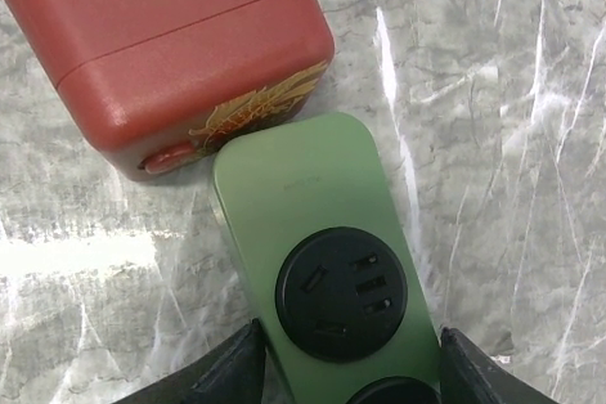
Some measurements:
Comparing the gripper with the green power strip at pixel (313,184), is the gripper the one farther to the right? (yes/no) yes
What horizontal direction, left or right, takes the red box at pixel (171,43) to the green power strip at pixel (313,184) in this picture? right
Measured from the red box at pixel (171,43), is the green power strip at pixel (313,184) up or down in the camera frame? down
